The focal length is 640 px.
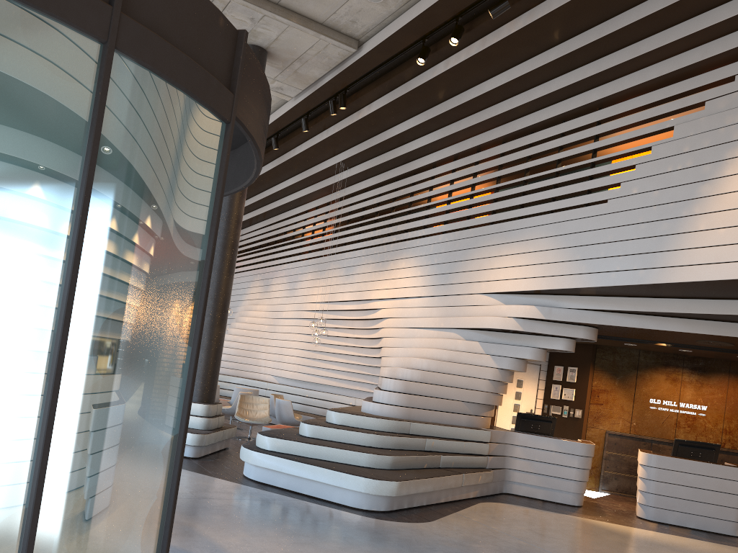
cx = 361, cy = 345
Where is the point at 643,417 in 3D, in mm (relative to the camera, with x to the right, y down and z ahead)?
(4824, 1236, 10884)

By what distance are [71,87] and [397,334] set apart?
9421 millimetres

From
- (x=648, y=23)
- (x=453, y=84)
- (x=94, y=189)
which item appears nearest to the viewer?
(x=94, y=189)

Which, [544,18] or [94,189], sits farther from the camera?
[544,18]

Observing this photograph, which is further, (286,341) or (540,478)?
(286,341)

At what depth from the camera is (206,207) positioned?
2.51 metres

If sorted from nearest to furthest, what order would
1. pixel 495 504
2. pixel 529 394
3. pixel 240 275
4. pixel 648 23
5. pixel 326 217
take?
pixel 648 23, pixel 495 504, pixel 529 394, pixel 326 217, pixel 240 275

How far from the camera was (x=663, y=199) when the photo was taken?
7.04 metres

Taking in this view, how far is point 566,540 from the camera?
22.2ft

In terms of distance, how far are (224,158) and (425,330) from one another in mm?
8113

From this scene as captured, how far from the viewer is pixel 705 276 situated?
21.3 feet

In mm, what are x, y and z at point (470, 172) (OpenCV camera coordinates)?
(1751, -2768, 10174)

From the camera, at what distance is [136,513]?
7.66 feet

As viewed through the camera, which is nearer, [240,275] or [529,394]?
[529,394]

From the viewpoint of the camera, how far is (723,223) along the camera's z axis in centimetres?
641

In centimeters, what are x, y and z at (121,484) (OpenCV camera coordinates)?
(-85, 49, 225)

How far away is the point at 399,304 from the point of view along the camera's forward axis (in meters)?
11.4

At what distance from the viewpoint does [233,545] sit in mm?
4909

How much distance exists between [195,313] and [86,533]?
0.90 m

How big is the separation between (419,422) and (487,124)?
4594 mm

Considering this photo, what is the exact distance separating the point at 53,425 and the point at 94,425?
156 mm

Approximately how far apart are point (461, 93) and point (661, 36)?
309 centimetres

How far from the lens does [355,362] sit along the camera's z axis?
13.4 metres
